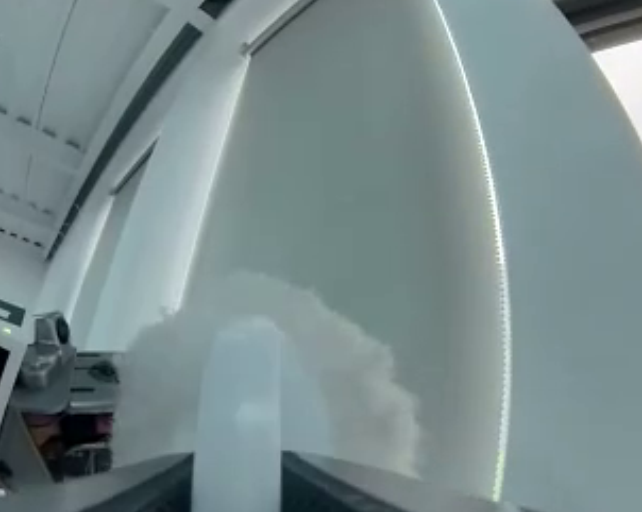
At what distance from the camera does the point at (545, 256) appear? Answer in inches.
13 in

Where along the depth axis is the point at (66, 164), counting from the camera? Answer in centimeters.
224 cm

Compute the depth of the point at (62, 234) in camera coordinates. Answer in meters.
3.44 m

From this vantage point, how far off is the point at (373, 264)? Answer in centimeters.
48 cm

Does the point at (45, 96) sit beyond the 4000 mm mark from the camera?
no

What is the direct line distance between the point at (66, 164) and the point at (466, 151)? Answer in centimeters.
307 cm

